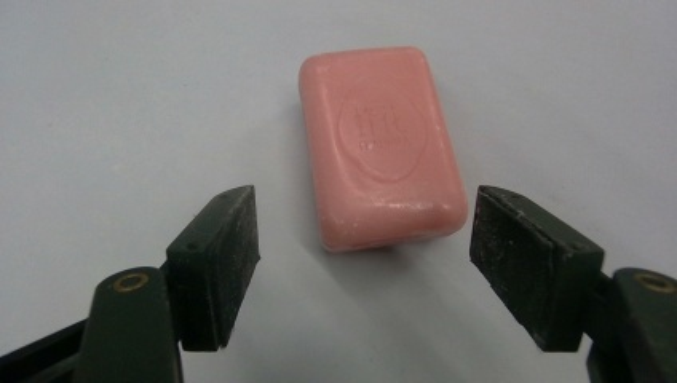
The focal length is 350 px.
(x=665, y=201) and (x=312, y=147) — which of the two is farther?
(x=665, y=201)

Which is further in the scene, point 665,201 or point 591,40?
point 591,40

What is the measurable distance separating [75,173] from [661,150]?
25.4 centimetres

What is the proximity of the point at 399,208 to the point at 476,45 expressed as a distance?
0.348ft

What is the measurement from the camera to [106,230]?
0.448 feet

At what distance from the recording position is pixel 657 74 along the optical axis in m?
0.166

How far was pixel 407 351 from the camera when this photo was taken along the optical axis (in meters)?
0.124

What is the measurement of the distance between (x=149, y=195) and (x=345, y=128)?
0.085 metres

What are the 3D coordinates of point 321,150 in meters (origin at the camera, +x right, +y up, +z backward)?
(-0.006, 0.014, -0.122)

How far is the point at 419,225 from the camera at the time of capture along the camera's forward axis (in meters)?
0.116

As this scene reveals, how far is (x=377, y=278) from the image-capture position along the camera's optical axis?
0.132 metres

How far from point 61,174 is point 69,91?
4.1 centimetres

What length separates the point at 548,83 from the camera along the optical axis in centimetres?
16.3

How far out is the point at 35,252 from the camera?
13.3 centimetres

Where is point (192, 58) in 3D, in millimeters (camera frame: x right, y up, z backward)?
(-69, 63, -164)

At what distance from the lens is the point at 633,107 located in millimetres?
160

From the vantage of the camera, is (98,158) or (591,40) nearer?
(98,158)

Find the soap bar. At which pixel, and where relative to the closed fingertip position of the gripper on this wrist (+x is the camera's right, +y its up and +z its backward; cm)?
(379, 144), offset (0.6, 2.3, -0.9)
